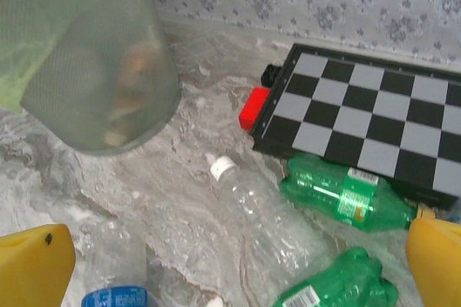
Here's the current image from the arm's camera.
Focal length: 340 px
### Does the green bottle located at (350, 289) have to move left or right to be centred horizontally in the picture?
left

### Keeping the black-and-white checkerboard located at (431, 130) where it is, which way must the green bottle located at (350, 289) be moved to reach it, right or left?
right

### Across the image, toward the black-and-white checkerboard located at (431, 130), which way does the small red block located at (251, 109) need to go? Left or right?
right

